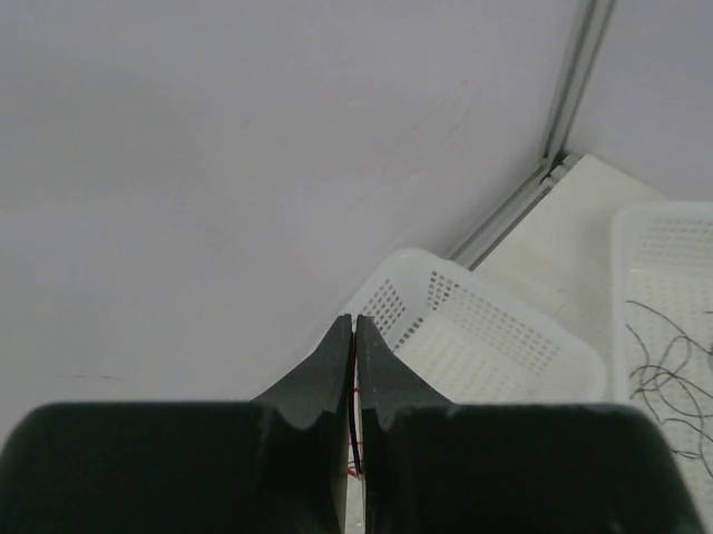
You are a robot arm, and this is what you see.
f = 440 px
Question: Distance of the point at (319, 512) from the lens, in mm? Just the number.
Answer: 61

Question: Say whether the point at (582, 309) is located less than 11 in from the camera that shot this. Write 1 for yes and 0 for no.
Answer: 0

